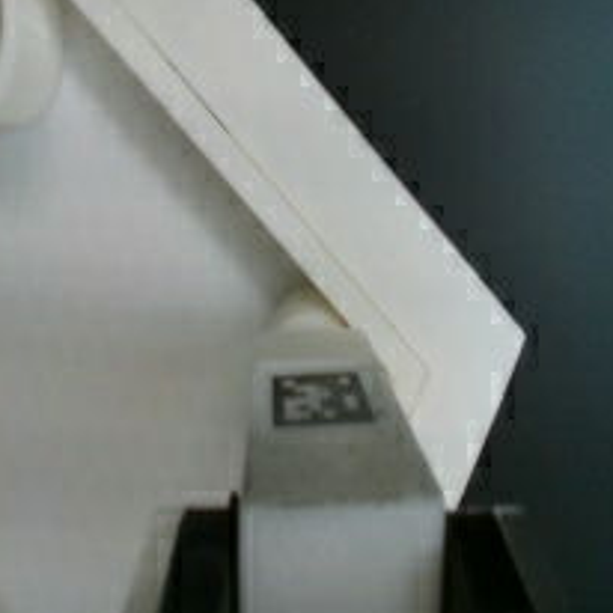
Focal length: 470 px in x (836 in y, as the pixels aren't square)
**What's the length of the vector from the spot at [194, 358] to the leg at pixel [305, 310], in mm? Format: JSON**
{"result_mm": 44}

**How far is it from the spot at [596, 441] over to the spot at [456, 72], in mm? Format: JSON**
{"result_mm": 91}

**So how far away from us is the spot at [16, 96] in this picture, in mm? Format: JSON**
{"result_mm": 136}

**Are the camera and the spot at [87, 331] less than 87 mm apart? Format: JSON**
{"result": false}

